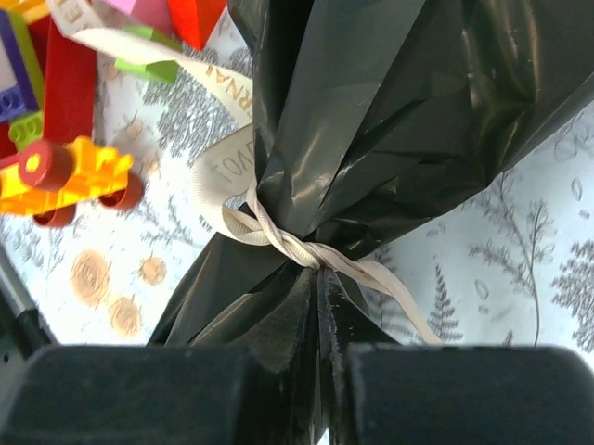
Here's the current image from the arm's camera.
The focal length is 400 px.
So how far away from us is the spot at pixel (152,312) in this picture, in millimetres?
258 mm
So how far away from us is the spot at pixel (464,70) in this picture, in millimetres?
112 mm
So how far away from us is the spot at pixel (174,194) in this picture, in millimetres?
254 mm
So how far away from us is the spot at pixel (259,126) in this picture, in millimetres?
139 mm
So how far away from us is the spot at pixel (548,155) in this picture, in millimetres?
169 mm
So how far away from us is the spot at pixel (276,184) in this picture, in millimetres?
140 mm
